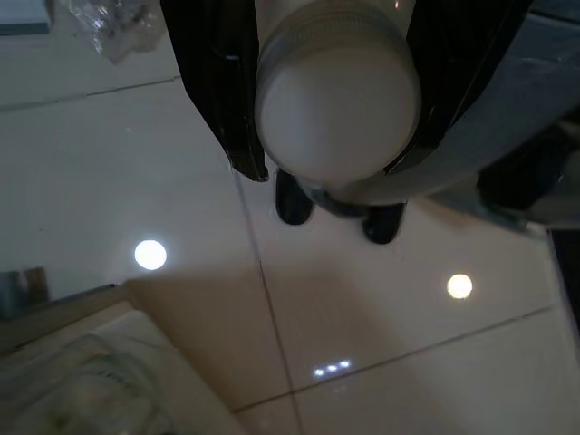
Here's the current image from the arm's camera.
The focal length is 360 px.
Does the spot at pixel 263,115 or the spot at pixel 140,79 sit farther from the camera?
Answer: the spot at pixel 140,79
Give an estimate of the distance between the spot at pixel 98,312 and the spot at pixel 263,115.
Answer: 430 millimetres
Give the range difference of the spot at pixel 98,312 relative to the spot at pixel 320,121.
Answer: 346 millimetres
